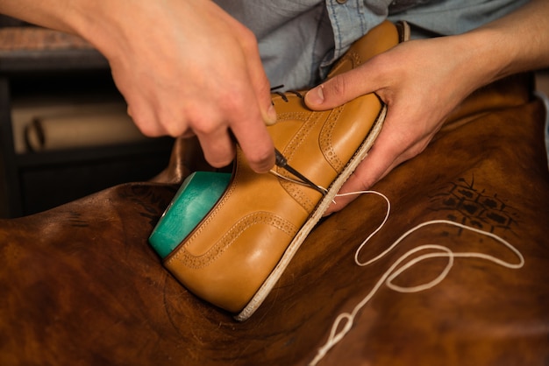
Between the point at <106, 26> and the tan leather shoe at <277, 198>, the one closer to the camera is the point at <106, 26>.
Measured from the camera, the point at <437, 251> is 0.54 m away.
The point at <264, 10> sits 0.74 m from the camera.
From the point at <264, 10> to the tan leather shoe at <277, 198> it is 0.19 m.
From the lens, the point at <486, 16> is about 0.77 m away.
